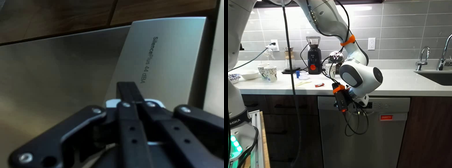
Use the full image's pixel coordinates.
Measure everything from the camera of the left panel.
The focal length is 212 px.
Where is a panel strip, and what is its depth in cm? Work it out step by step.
Pixel: (171, 52)
Edges: (119, 59), (196, 64)
Apparent size = sqrt((196 - 119)^2 + (64 - 59)^2) = 77 px
Actual size: about 8.9 cm
Distance = focal length * actual size / apparent size = 212 * 8.9 / 77 = 24.5 cm
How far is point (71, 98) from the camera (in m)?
0.310
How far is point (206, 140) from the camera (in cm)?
10.9
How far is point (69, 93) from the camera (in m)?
0.317
